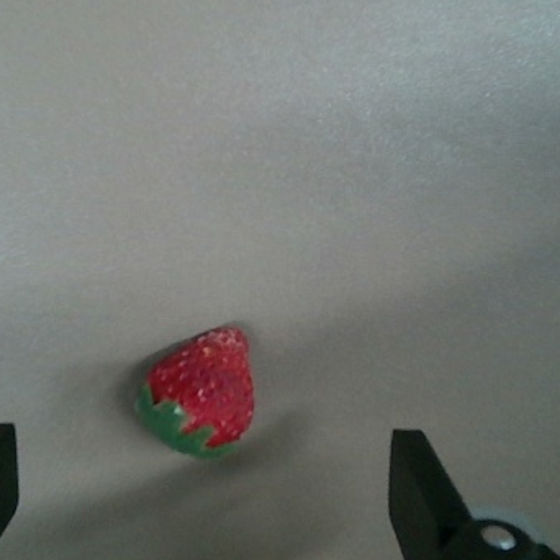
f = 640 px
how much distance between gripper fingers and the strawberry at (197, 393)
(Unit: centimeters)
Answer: Looks like 2 cm.
